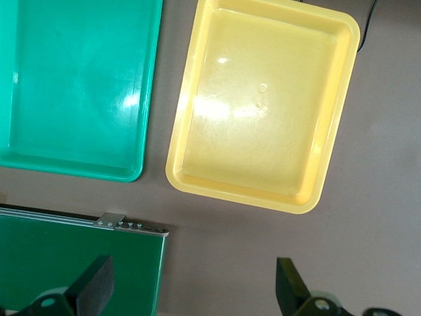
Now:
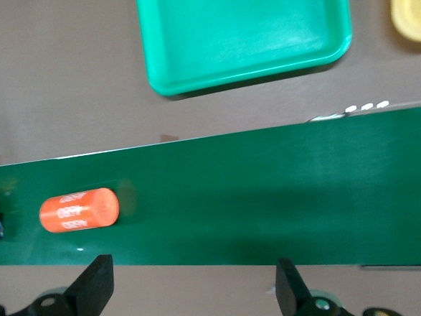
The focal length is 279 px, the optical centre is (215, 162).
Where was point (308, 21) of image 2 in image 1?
[122, 146]
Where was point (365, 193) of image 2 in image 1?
[114, 278]
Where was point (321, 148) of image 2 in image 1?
[93, 245]
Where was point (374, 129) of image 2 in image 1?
[127, 242]
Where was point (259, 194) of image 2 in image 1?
[46, 266]
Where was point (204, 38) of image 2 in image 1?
[45, 128]
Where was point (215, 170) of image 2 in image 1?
[17, 242]
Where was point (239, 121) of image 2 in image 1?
[58, 197]
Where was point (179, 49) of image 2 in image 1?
[23, 128]
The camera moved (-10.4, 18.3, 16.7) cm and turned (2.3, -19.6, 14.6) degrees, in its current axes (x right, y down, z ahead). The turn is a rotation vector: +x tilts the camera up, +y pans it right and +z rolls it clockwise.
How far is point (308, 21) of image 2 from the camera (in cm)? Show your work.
In image 1: (122, 146)
Lens distortion: small
Corrected for the turn = (122, 146) rotated by (-2.3, 19.6, -14.6) degrees = (220, 169)
Parallax in y = 169 - 21 = 148 px
Pixels from centre = 169 - 162 = 7 px
Depth = (focal length * move down - pixels from centre * move ahead) / parallax = (279 * 18.3 - 7 * 16.7) / 148 = (5105.7 - 116.9) / 148 = 4988.8 / 148 = 33.7 cm
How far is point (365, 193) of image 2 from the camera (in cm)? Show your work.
In image 1: (114, 278)
Lens distortion: small
Corrected for the turn = (114, 278) rotated by (-2.3, 19.6, -14.6) degrees = (244, 295)
Parallax in x = 244 - 365 = -121 px
Pixels from centre = 244 - 215 = 29 px
Depth = (focal length * move right - pixels from centre * move ahead) / parallax = (279 * (-10.4) - 29 * 16.7) / (-121) = (-2901.6 - 484.3) / (-121) = -3385.9 / (-121) = 28.0 cm
